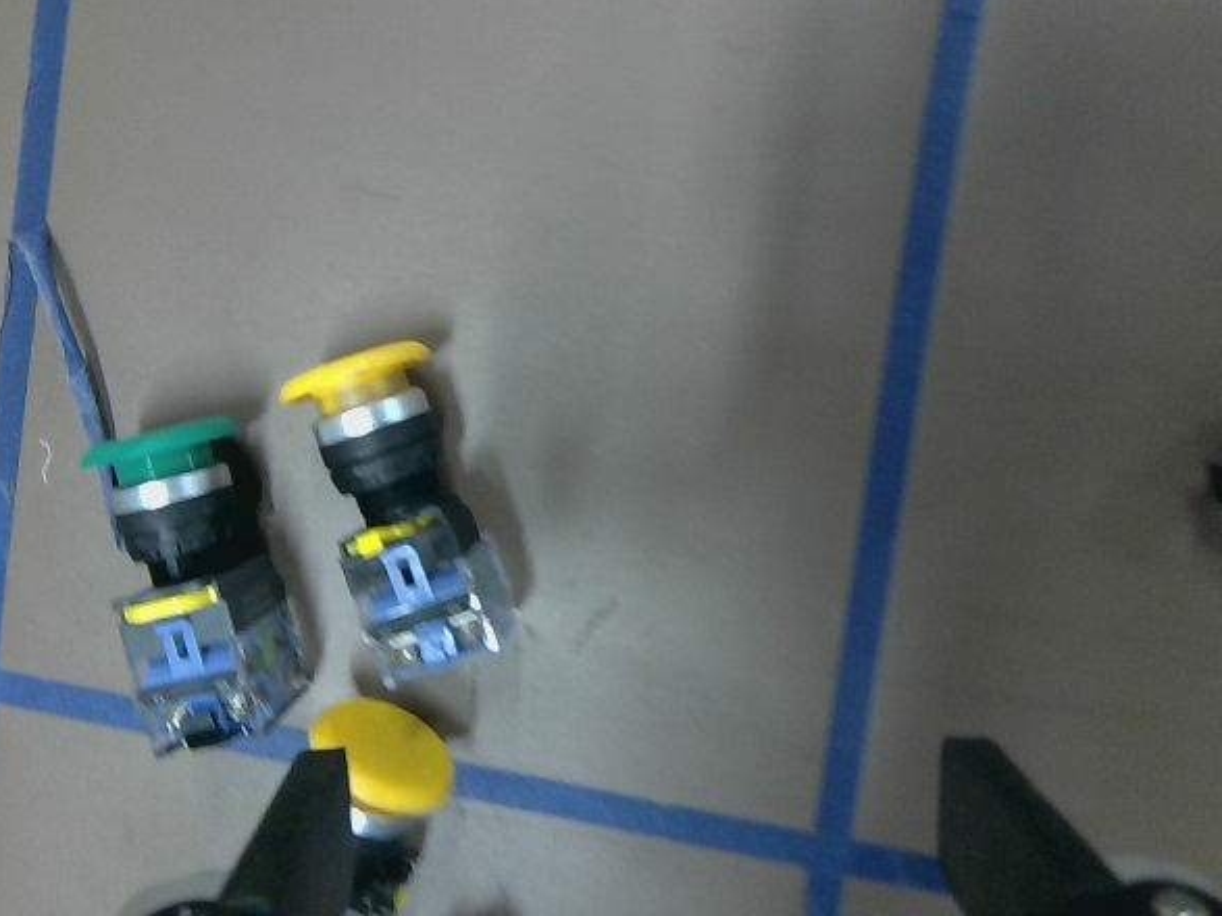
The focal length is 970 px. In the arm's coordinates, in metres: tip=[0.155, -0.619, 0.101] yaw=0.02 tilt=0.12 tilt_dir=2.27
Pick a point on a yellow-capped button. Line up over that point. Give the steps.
Yellow-capped button: at (400, 769)
Going straight down, the gripper lands at: (639, 625)
Offset right in the picture ≈ -0.060 m
Offset up in the picture ≈ -0.030 m
Picture right, in the arm's axes = (cos(yaw), sin(yaw)) = (cos(0.02), sin(0.02)) = (1.000, 0.020)
Picture up, in the arm's axes = (-sin(yaw), cos(yaw)) = (-0.020, 1.000)
Move = offset right · picture right + offset up · picture up = -0.060 · (1.000, 0.020) + (-0.030) · (-0.020, 1.000) = (-0.059, -0.031) m
New position = tip + move = (0.155, -0.619) + (-0.059, -0.031) = (0.096, -0.650) m
Length of the move = √((-0.059)² + (-0.031)²) = 0.067 m
Lined up already (within 0.02 m)? 0.067 ≥ 0.02, so no
